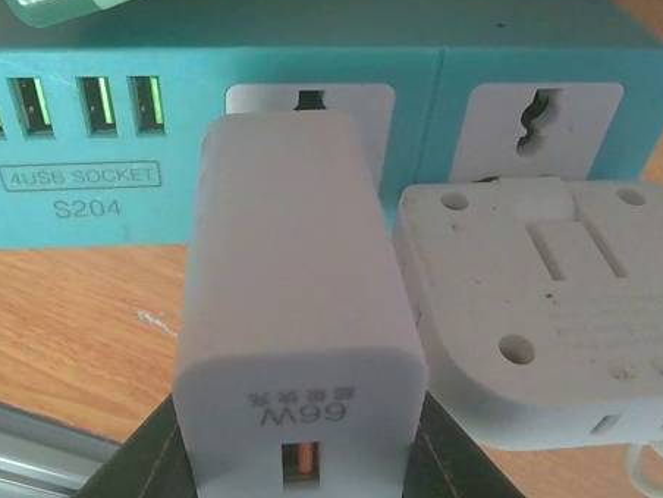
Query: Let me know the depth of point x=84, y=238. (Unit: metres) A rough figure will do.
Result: 0.13 metres
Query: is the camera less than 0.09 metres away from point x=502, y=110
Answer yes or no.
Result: no
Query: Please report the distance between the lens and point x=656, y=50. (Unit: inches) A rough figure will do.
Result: 5 inches
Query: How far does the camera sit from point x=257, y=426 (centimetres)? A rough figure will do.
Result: 7 centimetres
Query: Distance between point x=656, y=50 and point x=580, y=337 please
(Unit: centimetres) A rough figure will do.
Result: 6 centimetres
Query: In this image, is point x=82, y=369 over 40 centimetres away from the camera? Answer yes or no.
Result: no
